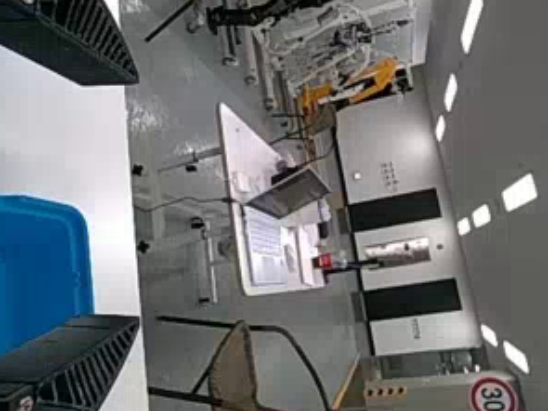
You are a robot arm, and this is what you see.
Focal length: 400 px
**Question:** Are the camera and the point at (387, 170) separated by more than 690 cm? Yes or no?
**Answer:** Yes

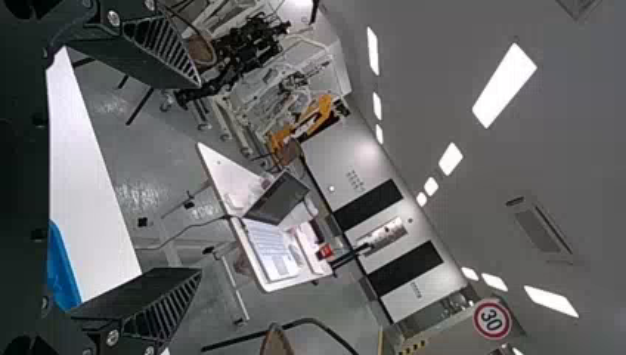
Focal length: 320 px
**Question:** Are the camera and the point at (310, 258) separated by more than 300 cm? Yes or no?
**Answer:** No

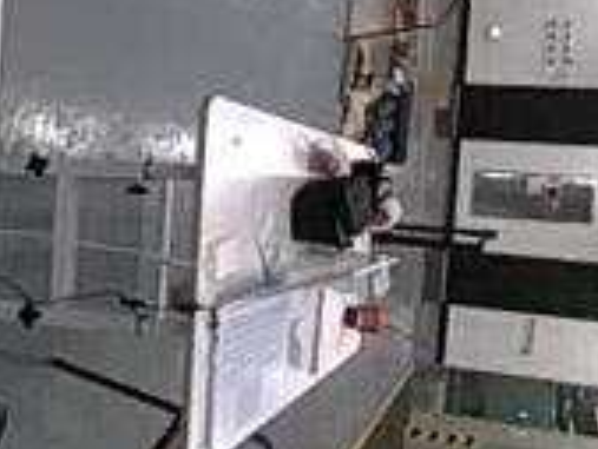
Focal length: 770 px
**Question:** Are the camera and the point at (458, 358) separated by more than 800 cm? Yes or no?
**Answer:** Yes

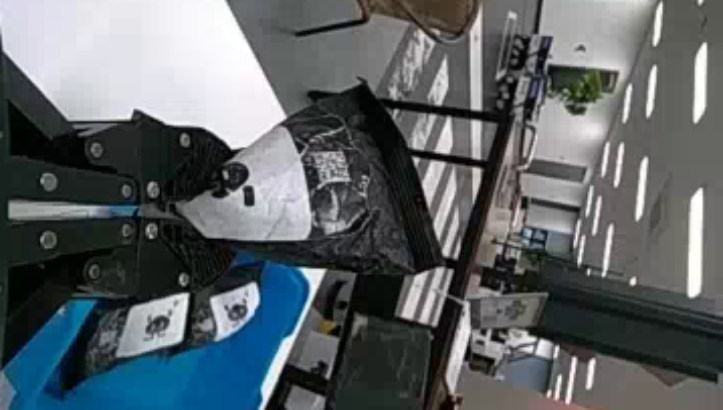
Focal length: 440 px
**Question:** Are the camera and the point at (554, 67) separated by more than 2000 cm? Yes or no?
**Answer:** No

